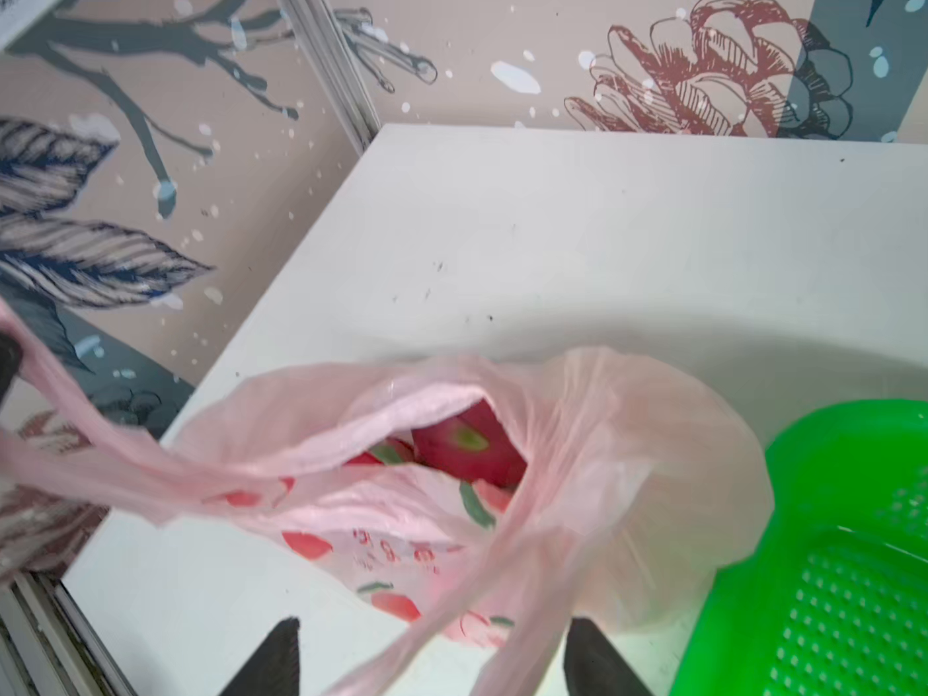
sideways offset of the bright green perforated basket at (915, 580) from fingertips = 0.277 m right
gripper approach distance the bright green perforated basket at (915, 580) = 0.123 m
